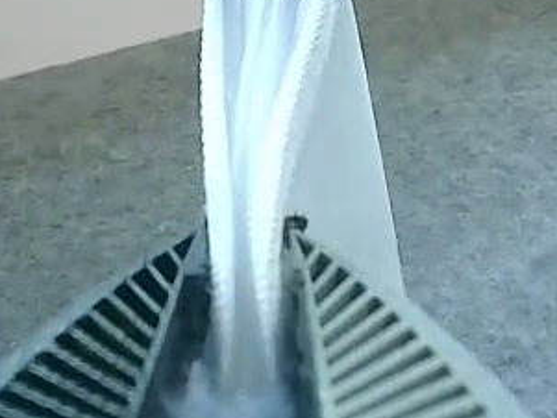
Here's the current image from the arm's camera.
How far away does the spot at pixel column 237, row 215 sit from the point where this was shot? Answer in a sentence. Its depth is about 14 cm.
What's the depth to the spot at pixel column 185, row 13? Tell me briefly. Somewhere near 56 cm.
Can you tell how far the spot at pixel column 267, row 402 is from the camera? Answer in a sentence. The camera is 12 cm from the spot at pixel column 267, row 402.
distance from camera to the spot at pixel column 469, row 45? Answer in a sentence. It's 53 cm away.
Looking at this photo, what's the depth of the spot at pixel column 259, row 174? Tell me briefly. Around 14 cm.
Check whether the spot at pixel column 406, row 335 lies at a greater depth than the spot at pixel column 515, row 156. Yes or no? No.
